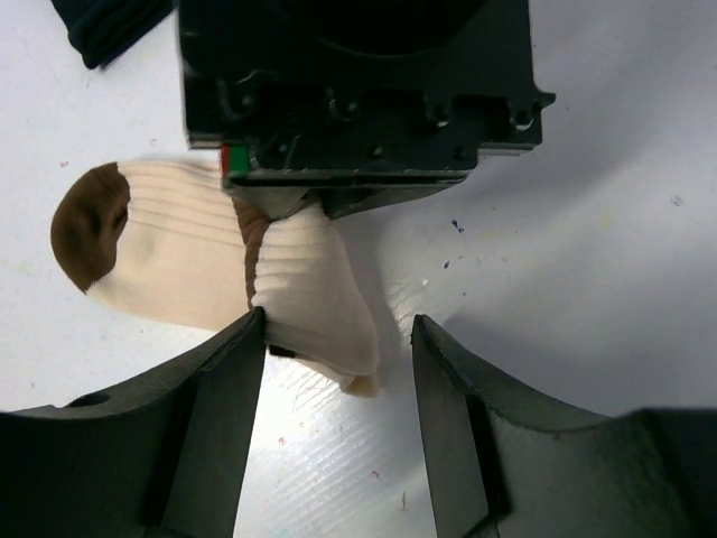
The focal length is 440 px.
Please indicate whether the robot's gripper is to the left or right of the ribbed cream sock near (150, 238) in the image.
right
quick one: in the image, would the ribbed cream sock near (150, 238) go down or up to get to the black sock near (103, 27)?
up
Does a forward move of 2.9 in take the gripper's fingertips past the black sock near (103, 27)? Reply YES or NO.
NO
is the black sock near (103, 27) on the left or right of the robot's hand in this shot?
left
Say the robot moves its gripper 4 in forward in the direction it's pointing. Would the fingertips end up past where they'd be level with the ribbed cream sock near (150, 238)? Reply YES or NO.
YES
